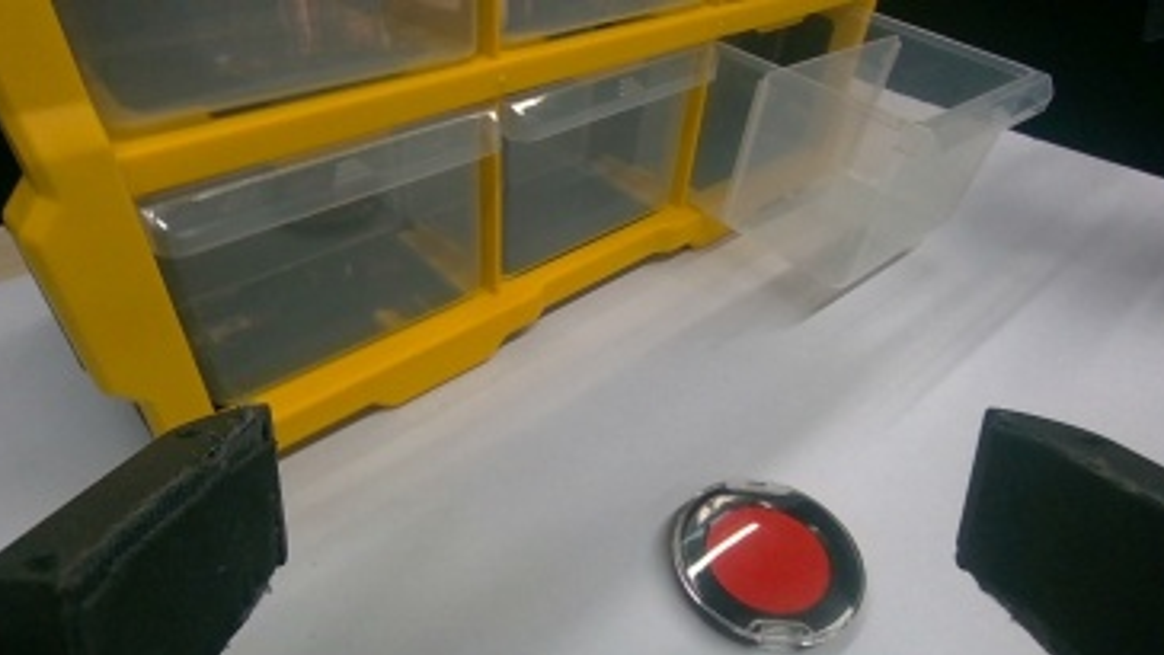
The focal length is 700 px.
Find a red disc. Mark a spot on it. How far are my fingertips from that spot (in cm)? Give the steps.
Where the fingertips would meet: pixel (618, 429), depth ≈ 11.4 cm
Red disc: pixel (769, 557), depth ≈ 23.2 cm
Ahead = object depth - fingertip depth = 23.2 - 11.4 = 11.8 cm
Right of the fingertips ≈ 6.0 cm
Down from the fingertips ≈ 5.1 cm
Distance = sqrt(ahead^2 + right^2 + down^2) = sqrt(11.8^2 + 6.0^2 + 5.1^2) = 14.2 cm
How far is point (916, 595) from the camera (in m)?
0.23
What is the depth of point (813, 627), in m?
0.21
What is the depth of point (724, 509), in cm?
24.5
